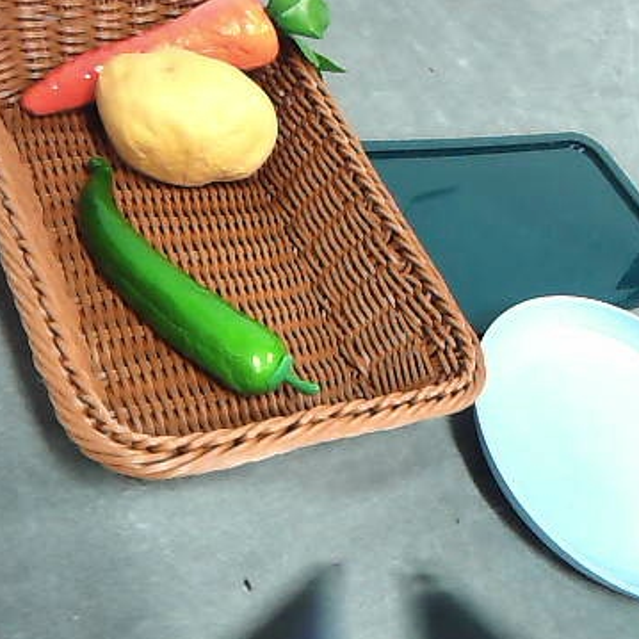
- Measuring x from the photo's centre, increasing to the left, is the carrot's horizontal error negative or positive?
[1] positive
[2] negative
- 1
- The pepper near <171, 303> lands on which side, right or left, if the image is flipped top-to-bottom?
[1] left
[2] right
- 1
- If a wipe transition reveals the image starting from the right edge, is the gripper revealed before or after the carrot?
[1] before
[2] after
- 1
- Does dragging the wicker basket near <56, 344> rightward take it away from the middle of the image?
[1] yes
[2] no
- 2
